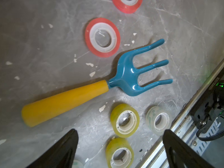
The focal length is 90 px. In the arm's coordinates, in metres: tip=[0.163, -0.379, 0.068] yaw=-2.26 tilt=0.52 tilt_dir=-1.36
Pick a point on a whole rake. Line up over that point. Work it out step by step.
Whole rake: at (129, 72)
Spot straight below the gripper: (106, 110)
Error right in the picture ≈ 0.038 m
Error up in the picture ≈ 0.060 m
Picture right, in the arm's axes = (cos(yaw), sin(yaw)) = (cos(-2.26), sin(-2.26)) = (-0.636, -0.772)
Picture up, in the arm's axes = (-sin(yaw), cos(yaw)) = (0.772, -0.636)
Move = error right * picture right + error up * picture up = 0.038 * (-0.636, -0.772) + 0.060 * (0.772, -0.636) = (0.022, -0.067) m
Target = tip + move = (0.163, -0.379) + (0.022, -0.067) = (0.185, -0.446) m
Distance to move = sqrt(0.022^2 + (-0.067)^2) = 0.071 m
Lined up before the move (within 0.02 m)? 0.071 >= 0.02, so no
